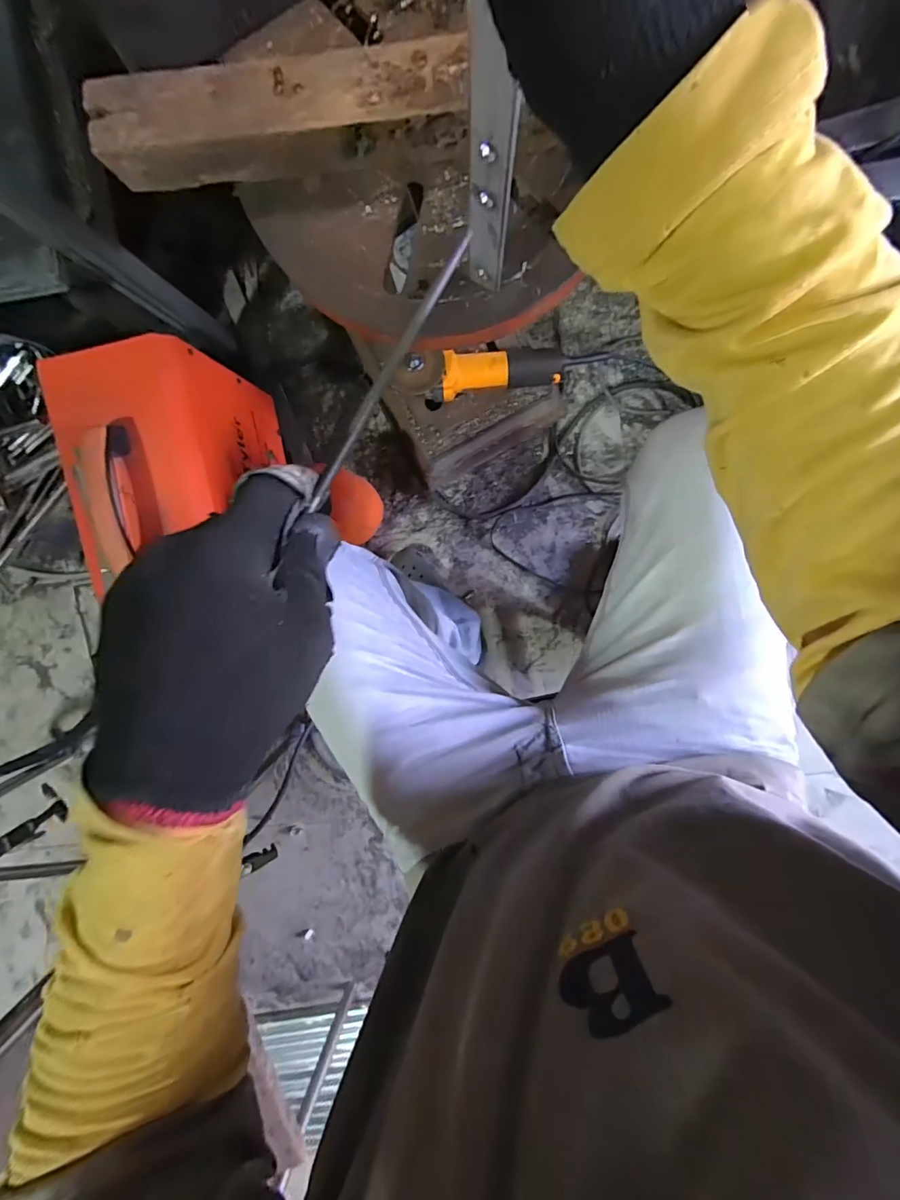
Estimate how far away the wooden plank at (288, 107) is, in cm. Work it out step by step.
Edge pixels: (90, 140), (465, 92)
Real size: about 25.9 cm
Apparent size = sqrt((465 - 90)^2 + (140 - 92)^2) = 378 px
Focal length: about 480 px
Depth = focal length * real size / apparent size = 480 * 25.9 / 378 = 32.9 cm
